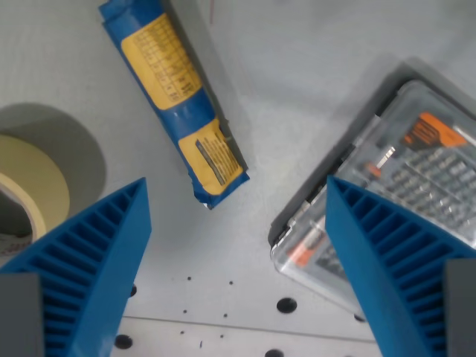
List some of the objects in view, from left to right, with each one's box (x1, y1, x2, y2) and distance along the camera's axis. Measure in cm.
1. masking tape roll: [0, 135, 70, 242], 30.2 cm
2. blue snack bar: [100, 0, 249, 208], 26.9 cm
3. clear plastic case: [271, 81, 476, 315], 31.6 cm

